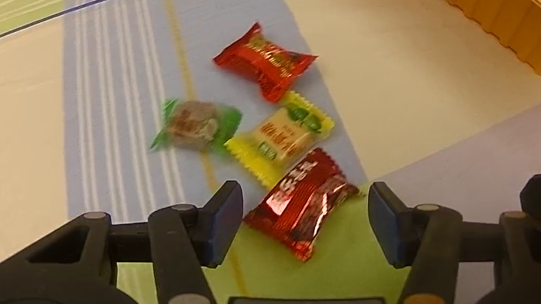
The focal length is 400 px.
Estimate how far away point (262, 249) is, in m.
0.166
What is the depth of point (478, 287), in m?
0.159
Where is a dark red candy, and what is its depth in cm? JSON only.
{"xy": [302, 202], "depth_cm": 16.6}
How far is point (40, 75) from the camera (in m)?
0.208
